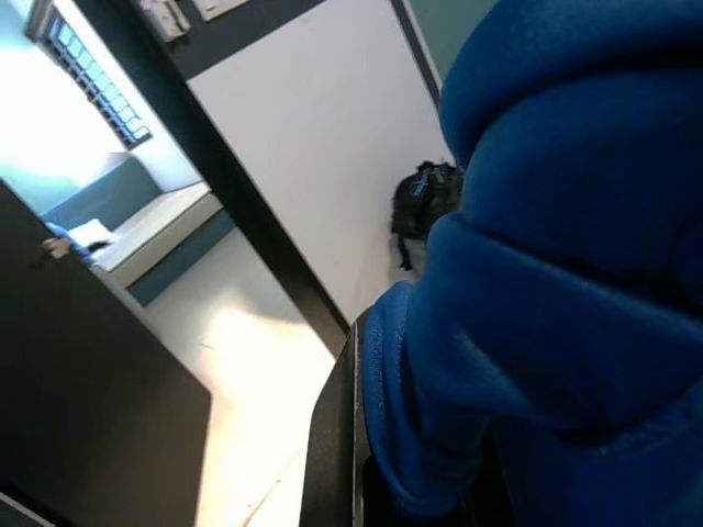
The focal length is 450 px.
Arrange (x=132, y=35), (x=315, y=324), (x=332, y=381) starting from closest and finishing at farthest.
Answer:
(x=332, y=381) → (x=132, y=35) → (x=315, y=324)

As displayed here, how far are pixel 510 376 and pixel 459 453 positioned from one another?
0.046ft

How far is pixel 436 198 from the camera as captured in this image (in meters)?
1.075

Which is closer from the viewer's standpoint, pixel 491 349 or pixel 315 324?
pixel 491 349

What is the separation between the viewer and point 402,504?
2.51 inches

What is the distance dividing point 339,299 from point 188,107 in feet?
1.831

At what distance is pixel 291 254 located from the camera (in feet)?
3.432

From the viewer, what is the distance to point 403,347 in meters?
0.068

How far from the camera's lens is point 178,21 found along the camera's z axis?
86.9 centimetres

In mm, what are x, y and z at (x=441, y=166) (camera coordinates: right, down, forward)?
(230, -251, 1168)

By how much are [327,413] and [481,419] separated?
0.026 m

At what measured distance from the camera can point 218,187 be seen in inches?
40.53

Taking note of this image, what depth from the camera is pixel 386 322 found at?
0.077 meters

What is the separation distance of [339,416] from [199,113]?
951mm

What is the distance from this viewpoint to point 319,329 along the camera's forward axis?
1217 mm

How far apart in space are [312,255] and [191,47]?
50.6 centimetres

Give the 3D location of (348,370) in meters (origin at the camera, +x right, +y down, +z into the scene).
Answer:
(-0.001, 0.019, 0.078)

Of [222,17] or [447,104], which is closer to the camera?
[447,104]

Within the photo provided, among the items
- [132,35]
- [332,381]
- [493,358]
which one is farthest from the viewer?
[132,35]

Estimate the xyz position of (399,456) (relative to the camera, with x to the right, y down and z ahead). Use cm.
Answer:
(0.7, 2.8, 6.4)

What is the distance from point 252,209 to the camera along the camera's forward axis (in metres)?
1.012

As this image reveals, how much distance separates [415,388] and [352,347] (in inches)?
0.85

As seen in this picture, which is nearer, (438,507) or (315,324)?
(438,507)
